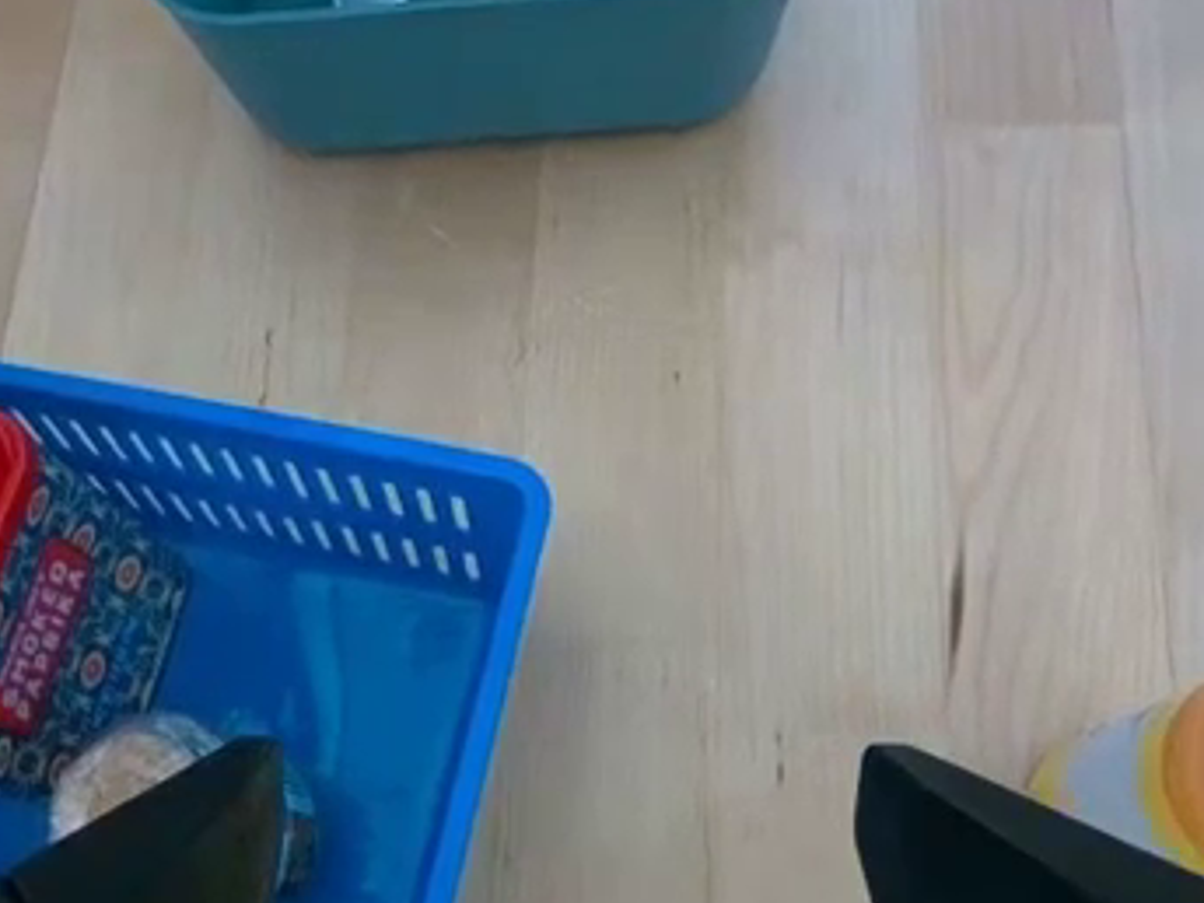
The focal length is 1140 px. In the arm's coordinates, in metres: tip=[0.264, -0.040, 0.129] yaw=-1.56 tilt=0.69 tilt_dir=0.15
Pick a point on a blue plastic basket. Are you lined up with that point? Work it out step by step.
Blue plastic basket: at (355, 533)
Spot straight below the gripper: (591, 896)
Gap right in the image ≈ -0.048 m
Gap up in the image ≈ 0.076 m
Image right, in the arm's axes = (cos(yaw), sin(yaw)) = (cos(-1.56), sin(-1.56)) = (0.011, -1.000)
Image up, in the arm's axes = (-sin(yaw), cos(yaw)) = (1.000, 0.011)
Move = gap right · image right + gap up · image up = -0.048 · (0.011, -1.000) + 0.076 · (1.000, 0.011) = (0.075, 0.049) m
New position = tip + move = (0.264, -0.040) + (0.075, 0.049) = (0.339, 0.009) m
Distance to move = √(0.075² + 0.049²) = 0.090 m
Lined up (within 0.02 m)? 0.090 ≥ 0.02, so no
